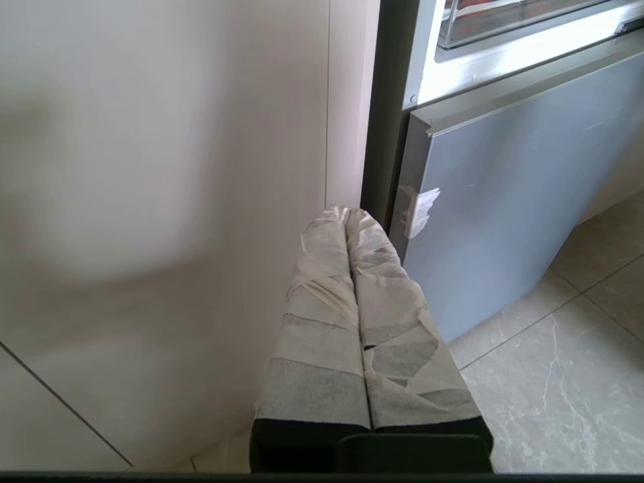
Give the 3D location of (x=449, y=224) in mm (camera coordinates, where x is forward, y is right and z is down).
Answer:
(712, 204, -27)

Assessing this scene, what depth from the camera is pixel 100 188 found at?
0.411 meters

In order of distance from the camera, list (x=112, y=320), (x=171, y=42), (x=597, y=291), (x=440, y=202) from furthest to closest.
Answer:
(x=597, y=291)
(x=440, y=202)
(x=112, y=320)
(x=171, y=42)

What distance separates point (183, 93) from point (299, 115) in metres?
0.143

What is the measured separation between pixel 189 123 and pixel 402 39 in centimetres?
26.7

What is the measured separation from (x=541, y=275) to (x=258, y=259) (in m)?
0.935

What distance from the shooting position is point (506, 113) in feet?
1.948

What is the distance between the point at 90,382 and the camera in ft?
1.905

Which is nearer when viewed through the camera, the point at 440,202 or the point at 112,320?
the point at 112,320

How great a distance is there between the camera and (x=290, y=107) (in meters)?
0.486

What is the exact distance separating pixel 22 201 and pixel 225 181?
0.200 m

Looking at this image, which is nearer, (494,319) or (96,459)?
(96,459)

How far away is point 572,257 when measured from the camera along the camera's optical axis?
1.424 meters

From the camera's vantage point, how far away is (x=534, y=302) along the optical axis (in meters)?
1.310

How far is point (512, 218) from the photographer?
2.766ft

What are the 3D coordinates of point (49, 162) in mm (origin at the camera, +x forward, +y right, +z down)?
(367, -235, -68)

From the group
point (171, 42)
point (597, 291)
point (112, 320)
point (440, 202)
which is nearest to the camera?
point (171, 42)

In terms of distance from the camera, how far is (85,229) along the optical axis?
427mm

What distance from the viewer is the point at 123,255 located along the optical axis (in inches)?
18.69

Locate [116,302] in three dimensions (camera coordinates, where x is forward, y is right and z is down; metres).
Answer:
(0.514, -0.248, 0.074)

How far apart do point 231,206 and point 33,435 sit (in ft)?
1.395

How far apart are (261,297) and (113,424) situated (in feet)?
1.028
